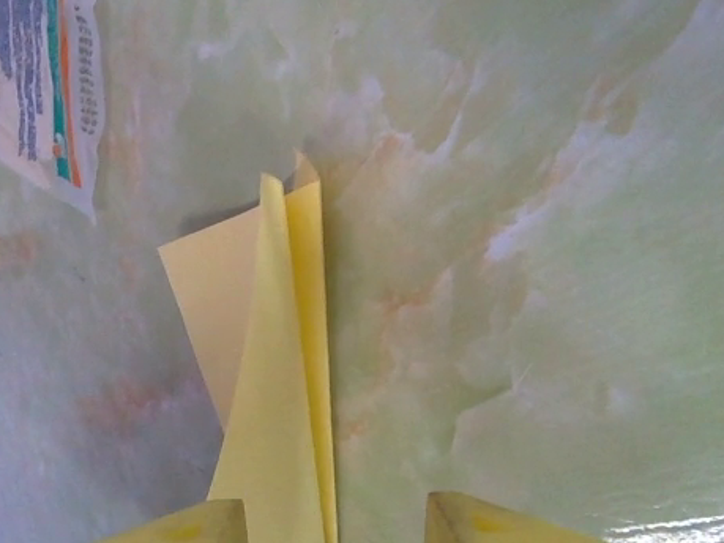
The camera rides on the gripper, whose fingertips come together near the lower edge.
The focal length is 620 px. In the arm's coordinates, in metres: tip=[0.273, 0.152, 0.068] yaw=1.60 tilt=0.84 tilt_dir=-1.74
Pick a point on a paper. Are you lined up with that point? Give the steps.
Paper: pixel (281, 426)
Spot straight below the gripper: (531, 403)
Gap right in the image ≈ -0.066 m
Gap up in the image ≈ -0.025 m
Image right, in the arm's axes = (cos(yaw), sin(yaw)) = (cos(1.60), sin(1.60)) = (-0.029, 1.000)
Image up, in the arm's axes = (-sin(yaw), cos(yaw)) = (-1.000, -0.029)
Move = gap right * image right + gap up * image up = -0.066 * (-0.029, 1.000) + (-0.025) * (-1.000, -0.029) = (0.027, -0.065) m
Target = tip + move = (0.273, 0.152) + (0.027, -0.065) = (0.300, 0.087) m
Distance to move = sqrt(0.027^2 + (-0.065)^2) = 0.070 m
Lined up (within 0.02 m)? 0.070 >= 0.02, so no
